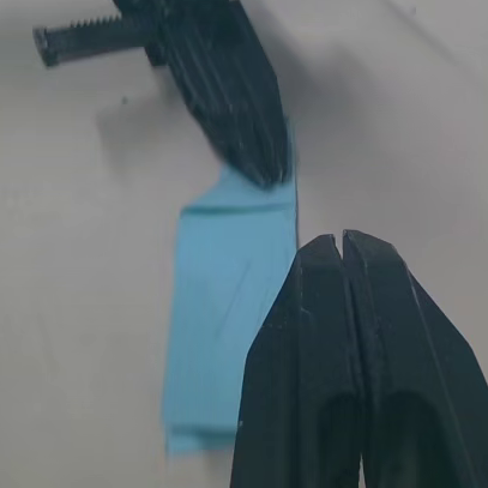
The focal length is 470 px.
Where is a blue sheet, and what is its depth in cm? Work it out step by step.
Position in the image: (235, 242)
Edge pixels: (215, 447), (243, 179)
Apparent span = √((243 − 215)² + (447 − 179)²) = 269 px
True span ≈ 9.3 cm
Distance from the camera = focal length × true span ÷ apparent span = 470 × 9.3 ÷ 269 = 16.2 cm
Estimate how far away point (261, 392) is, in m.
0.060
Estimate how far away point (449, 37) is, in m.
0.240
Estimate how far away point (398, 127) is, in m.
0.205
